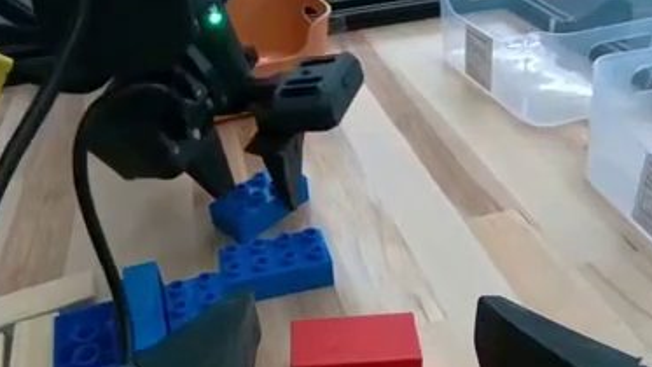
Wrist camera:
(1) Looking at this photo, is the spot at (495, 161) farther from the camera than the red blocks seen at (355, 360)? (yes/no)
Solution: Yes.
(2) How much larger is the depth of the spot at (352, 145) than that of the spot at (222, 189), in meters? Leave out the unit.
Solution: 0.073
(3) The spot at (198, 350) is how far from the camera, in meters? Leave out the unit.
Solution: 0.078
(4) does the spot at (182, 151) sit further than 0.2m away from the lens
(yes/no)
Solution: Yes.
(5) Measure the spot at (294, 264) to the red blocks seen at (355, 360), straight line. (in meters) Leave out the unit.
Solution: 0.087
